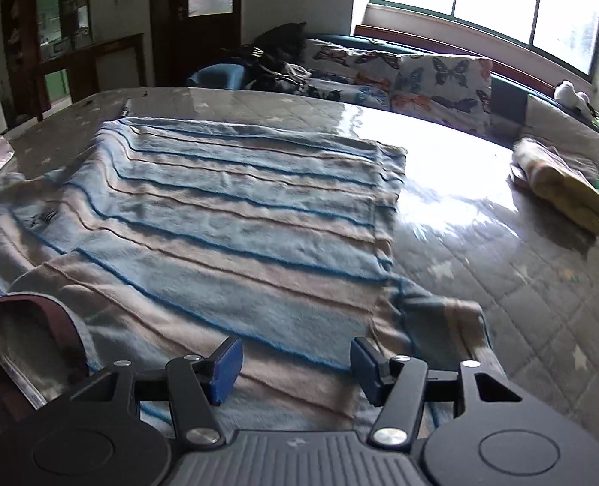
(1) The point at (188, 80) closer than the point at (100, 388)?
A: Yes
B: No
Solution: B: No
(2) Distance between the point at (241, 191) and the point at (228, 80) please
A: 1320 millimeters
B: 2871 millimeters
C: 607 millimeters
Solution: A: 1320 millimeters
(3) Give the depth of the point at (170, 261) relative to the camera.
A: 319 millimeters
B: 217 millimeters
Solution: B: 217 millimeters
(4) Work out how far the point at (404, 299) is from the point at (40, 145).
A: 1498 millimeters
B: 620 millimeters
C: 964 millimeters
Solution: B: 620 millimeters
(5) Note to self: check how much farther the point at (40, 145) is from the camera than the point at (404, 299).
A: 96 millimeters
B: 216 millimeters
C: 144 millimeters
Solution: B: 216 millimeters
